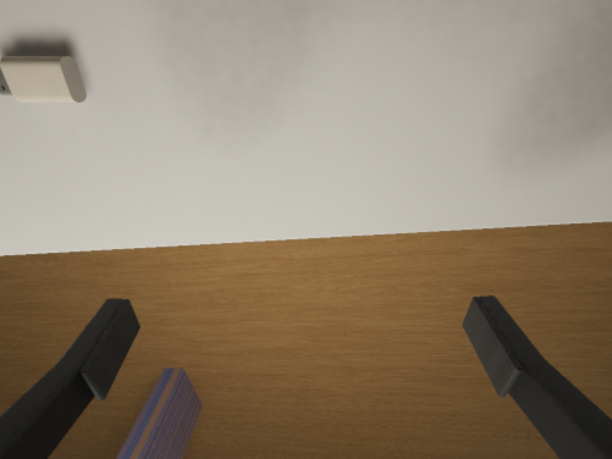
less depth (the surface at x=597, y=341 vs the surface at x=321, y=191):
The surface at x=321, y=191
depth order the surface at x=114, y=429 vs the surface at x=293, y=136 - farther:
The surface at x=114, y=429
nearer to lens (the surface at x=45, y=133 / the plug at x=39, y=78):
The plug at x=39, y=78
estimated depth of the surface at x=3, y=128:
5.8 inches
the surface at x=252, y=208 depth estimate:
6.2 inches
